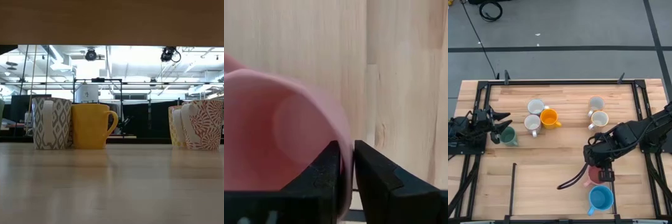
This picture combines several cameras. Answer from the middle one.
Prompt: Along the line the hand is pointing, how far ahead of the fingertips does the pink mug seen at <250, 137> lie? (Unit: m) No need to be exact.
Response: 0.03

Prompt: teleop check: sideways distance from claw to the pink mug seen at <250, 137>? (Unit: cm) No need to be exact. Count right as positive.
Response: -7

